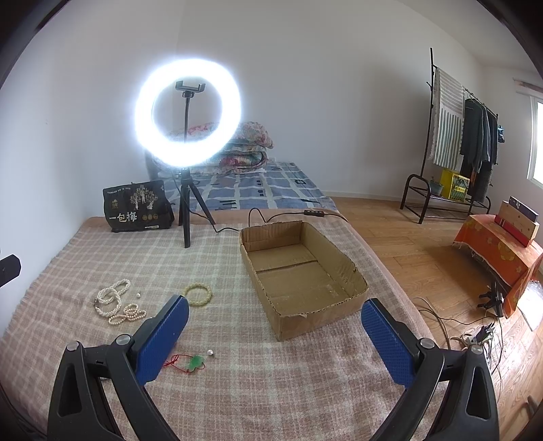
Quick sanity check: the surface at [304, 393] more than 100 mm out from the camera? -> Yes
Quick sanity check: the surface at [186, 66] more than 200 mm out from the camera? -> Yes
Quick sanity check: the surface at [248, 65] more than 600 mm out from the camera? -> Yes
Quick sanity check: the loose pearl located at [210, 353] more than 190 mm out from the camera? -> Yes
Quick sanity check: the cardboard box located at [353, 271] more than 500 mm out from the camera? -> No
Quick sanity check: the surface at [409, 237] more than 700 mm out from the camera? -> Yes
